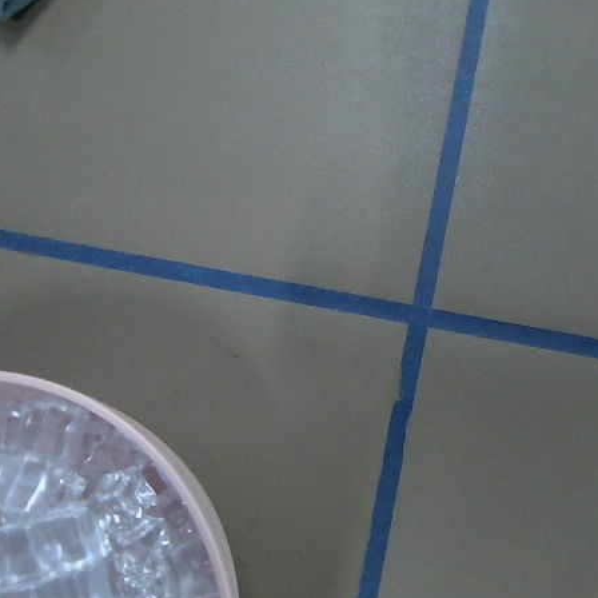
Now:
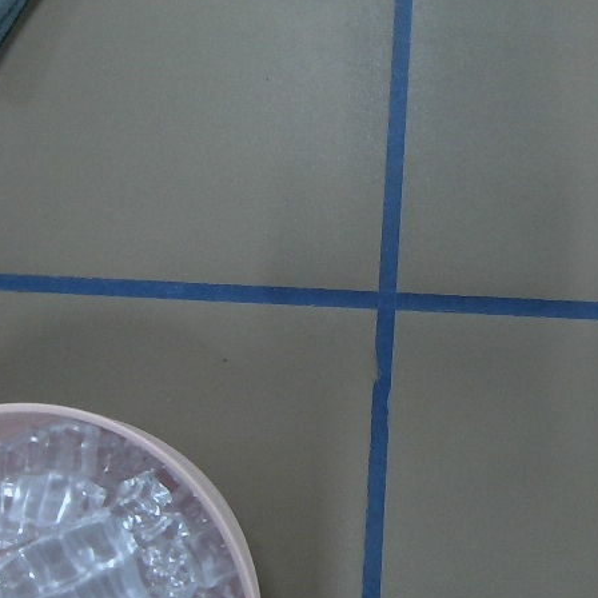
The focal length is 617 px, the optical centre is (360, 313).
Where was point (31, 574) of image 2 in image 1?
out of view
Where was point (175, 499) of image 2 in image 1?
[160, 503]
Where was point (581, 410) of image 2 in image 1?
out of view
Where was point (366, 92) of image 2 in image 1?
[427, 90]
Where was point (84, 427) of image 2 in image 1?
[73, 409]
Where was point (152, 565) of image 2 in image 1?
[125, 573]
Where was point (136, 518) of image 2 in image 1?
[115, 518]
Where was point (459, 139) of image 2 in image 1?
[521, 153]
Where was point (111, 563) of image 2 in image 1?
[79, 565]
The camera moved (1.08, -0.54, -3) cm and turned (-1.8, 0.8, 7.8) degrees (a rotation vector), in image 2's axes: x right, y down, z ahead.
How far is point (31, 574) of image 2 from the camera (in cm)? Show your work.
In image 1: out of view, so can't triangulate
Depth by eye ~ 28.3 cm
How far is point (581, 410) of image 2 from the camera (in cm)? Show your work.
In image 1: out of view, so can't triangulate
Depth by eye ~ 34.0 cm
